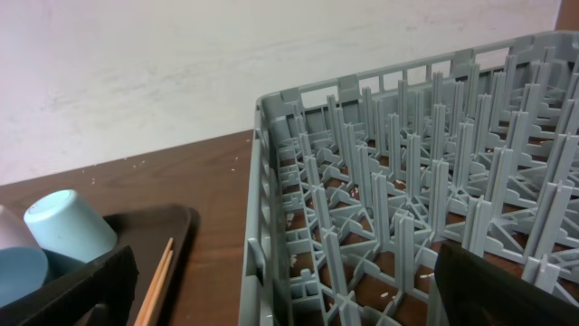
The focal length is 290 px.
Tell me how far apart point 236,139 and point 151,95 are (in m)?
0.19

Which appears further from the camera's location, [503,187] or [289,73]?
[289,73]

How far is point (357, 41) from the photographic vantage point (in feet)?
1.79

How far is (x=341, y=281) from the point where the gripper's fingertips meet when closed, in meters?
0.15

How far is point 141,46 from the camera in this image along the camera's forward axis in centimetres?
53.4

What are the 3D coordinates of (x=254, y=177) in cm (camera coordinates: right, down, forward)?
(-2.9, 1.4, 26.6)

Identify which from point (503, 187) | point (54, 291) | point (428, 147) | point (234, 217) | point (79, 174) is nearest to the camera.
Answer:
point (54, 291)

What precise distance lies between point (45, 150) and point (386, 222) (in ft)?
2.34

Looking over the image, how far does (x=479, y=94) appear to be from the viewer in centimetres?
48.7

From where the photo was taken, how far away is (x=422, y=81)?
19.93 inches

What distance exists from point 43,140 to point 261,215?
63.1 cm

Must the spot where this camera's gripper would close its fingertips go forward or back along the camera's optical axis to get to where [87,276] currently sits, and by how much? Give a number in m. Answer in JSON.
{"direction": "back", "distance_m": 0.023}

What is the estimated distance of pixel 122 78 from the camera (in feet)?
1.84

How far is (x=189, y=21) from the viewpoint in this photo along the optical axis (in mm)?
517

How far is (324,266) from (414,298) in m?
0.08

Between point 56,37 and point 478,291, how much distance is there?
2.263 ft

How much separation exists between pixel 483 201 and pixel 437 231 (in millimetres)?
70

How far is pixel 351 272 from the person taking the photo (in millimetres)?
266

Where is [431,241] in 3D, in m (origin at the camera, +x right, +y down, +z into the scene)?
(0.135, 0.074, 0.272)

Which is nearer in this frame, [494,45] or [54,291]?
[54,291]

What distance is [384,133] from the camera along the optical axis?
1.416 feet

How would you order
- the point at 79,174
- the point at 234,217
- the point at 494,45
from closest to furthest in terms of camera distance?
the point at 234,217 < the point at 494,45 < the point at 79,174

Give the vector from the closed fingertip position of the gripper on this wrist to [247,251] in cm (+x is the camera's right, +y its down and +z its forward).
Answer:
(-2.6, 2.4, 9.7)

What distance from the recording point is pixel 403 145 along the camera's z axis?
42.5cm

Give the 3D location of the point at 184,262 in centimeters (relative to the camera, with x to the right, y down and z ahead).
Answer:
(-11.8, 11.5, 33.5)

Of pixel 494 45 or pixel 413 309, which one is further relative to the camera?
pixel 494 45

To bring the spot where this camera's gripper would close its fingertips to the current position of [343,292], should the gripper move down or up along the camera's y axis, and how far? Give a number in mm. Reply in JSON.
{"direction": "down", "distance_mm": 66}
